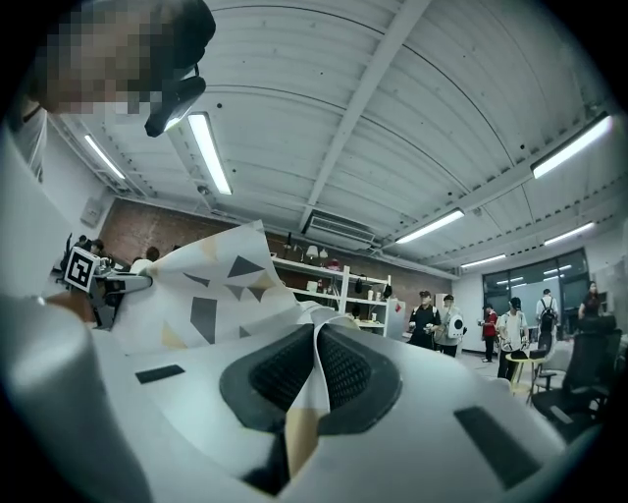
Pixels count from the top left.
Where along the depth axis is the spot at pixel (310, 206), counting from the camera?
231 cm
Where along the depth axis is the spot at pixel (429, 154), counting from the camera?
126 cm
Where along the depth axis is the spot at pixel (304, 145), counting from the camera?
152 cm
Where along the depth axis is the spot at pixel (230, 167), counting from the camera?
193 cm
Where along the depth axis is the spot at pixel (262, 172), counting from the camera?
200 cm
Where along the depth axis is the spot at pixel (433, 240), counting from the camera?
293 cm
